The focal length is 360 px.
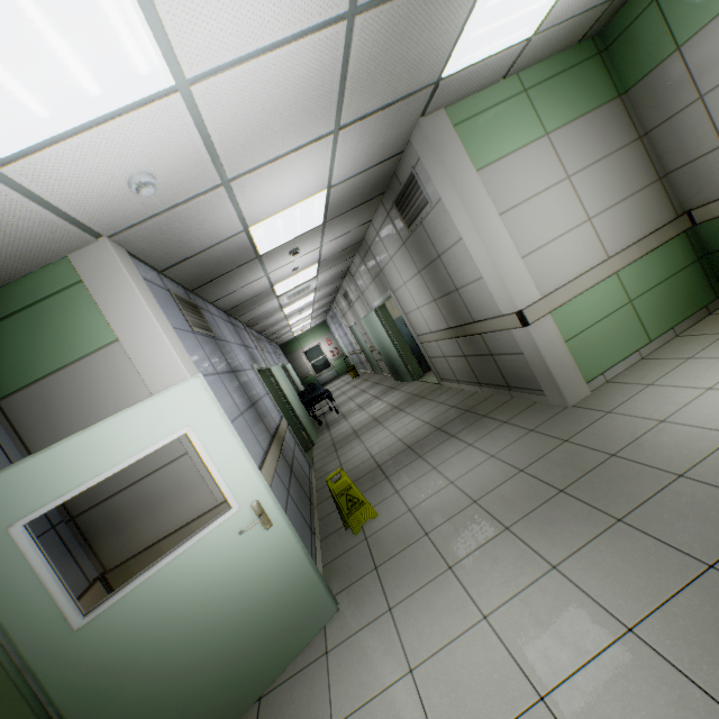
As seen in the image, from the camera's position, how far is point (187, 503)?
276 cm

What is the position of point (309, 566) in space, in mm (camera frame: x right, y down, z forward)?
(-368, 1527, 2648)

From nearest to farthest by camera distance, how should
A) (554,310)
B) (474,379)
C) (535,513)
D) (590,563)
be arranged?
(590,563), (535,513), (554,310), (474,379)

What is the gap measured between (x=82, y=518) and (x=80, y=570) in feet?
1.12

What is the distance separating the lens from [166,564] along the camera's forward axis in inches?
87.7

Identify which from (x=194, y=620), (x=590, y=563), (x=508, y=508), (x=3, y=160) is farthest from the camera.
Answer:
(x=508, y=508)

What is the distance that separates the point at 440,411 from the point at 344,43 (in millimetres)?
4768

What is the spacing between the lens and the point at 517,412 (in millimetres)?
4285

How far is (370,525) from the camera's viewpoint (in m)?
3.66

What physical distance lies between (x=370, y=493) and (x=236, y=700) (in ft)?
7.64

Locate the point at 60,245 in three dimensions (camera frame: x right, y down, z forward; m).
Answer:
(-2.06, -0.79, 2.48)

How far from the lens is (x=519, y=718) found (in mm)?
1530

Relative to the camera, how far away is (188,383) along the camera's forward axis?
98.7 inches

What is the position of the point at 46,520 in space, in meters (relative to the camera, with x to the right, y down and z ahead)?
(-2.18, 1.12, 2.50)

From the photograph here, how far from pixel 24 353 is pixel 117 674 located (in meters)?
2.18

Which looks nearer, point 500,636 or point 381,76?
point 500,636

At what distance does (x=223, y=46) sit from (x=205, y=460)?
7.69 ft

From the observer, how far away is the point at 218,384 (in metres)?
3.53

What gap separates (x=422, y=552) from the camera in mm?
2848

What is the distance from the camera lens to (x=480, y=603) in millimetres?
2145

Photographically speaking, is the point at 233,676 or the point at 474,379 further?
the point at 474,379

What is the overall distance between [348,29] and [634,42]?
11.5 ft

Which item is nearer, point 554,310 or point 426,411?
point 554,310
